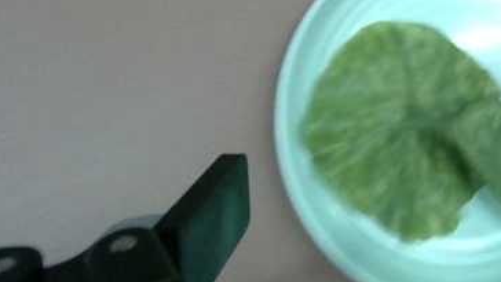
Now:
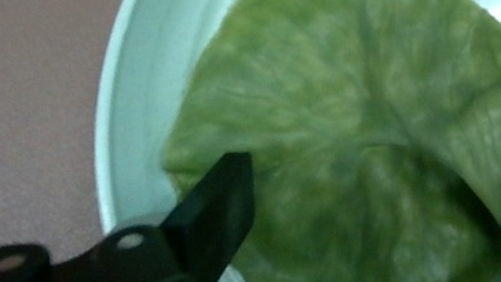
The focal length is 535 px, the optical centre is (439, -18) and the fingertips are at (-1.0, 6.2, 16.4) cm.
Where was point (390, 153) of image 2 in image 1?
[419, 133]
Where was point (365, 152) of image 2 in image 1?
[405, 132]
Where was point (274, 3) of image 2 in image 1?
[358, 51]
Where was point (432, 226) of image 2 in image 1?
[438, 172]
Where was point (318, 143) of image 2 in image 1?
[380, 126]
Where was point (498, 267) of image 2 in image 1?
[471, 195]
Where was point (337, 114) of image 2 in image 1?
[391, 111]
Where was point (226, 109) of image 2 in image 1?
[332, 105]
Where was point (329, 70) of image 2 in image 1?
[387, 88]
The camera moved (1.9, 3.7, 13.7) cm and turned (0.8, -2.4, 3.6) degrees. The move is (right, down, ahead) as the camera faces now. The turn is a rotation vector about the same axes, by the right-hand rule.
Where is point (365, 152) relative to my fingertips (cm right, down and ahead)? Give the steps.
Match in image 1: (405, 132)
Lens distortion: small
Corrected for the turn = (405, 132) rotated by (-0.8, 2.4, -3.6) degrees = (437, 141)
Shift in x = 437 - 365 = 72 px
Pixels from centre = 437 - 439 = -2 px
Depth = (focal length * move right - pixels from centre * move ahead) / shift = (535 * 1.9 - (-2) * 13.7) / 72 = (1016.5 - (-27.4)) / 72 = 1043.9 / 72 = 14.5 cm
Right of the camera = (x - centre x) * depth / focal length = (365 - 439) * 14.5 / 535 = -2.0 cm
Down from the camera = (y - centre y) * depth / focal length = (152 - (-18)) * 14.5 / 535 = 4.6 cm
Offset = (right, down, depth) - fingertips = (-2.0, 4.6, 14.5) - (-1.0, 6.2, 16.4) = (-1.0, -1.6, -1.9) cm
Between the fingers? maybe
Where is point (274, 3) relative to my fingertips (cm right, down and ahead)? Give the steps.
Match in image 1: (358, 51)
Lens distortion: small
Corrected for the turn = (358, 51) rotated by (-0.8, 2.4, -3.6) degrees = (385, 62)
Shift in x = 385 - 274 = 111 px
Pixels from centre = 385 - 439 = -54 px
Depth = (focal length * move right - pixels from centre * move ahead) / shift = (535 * 1.9 - (-54) * 13.7) / 111 = (1016.5 - (-739.8)) / 111 = 1756.3 / 111 = 15.8 cm
Right of the camera = (x - centre x) * depth / focal length = (274 - 439) * 15.8 / 535 = -4.9 cm
Down from the camera = (y - centre y) * depth / focal length = (3 - (-18)) * 15.8 / 535 = 0.6 cm
Offset = (right, down, depth) - fingertips = (-4.9, 0.6, 15.8) - (-1.0, 6.2, 16.4) = (-3.9, -5.6, -0.6) cm
Between the fingers? no
